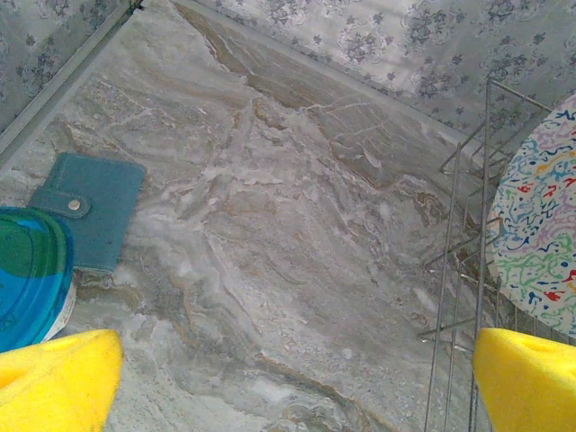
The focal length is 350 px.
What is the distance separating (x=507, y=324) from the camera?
1.359ft

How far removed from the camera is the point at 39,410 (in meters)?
0.066

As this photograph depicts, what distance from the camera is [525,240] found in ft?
1.159

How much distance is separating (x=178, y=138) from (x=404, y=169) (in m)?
0.281

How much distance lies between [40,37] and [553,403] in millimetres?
498

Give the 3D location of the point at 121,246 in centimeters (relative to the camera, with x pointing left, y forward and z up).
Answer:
(15.1, 30.9, -2.6)

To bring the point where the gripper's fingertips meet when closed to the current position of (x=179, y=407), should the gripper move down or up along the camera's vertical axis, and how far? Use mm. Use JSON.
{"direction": "down", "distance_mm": 121}

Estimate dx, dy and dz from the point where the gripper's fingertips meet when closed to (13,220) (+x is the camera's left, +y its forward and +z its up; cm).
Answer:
(16.7, 11.5, 3.2)

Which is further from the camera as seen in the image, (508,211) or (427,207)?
(427,207)

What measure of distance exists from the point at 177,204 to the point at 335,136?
21.3cm

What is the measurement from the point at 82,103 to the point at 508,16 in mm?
475

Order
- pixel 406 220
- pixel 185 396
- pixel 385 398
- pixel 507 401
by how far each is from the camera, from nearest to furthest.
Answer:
pixel 507 401 < pixel 185 396 < pixel 385 398 < pixel 406 220

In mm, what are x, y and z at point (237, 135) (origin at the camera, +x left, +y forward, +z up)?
(63, 404, 93)

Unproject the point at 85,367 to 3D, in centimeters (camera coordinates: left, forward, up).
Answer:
(4.7, 8.0, -3.4)

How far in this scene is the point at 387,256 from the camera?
0.402m

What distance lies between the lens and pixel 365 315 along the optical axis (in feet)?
1.202

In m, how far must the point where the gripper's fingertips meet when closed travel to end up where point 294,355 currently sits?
0.256

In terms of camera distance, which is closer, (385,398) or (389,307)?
(385,398)

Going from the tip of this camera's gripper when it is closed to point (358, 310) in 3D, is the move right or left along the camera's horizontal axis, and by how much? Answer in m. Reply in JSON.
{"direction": "right", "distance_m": 0.067}

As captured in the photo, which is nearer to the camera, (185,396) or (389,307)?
(185,396)

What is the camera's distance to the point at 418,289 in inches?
15.63

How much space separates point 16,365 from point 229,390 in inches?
10.26

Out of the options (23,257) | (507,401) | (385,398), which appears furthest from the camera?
(385,398)

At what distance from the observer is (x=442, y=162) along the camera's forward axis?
1.594 ft

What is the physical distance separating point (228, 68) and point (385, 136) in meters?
0.221

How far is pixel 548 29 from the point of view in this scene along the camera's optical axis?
0.392 metres

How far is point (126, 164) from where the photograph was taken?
1.094 ft
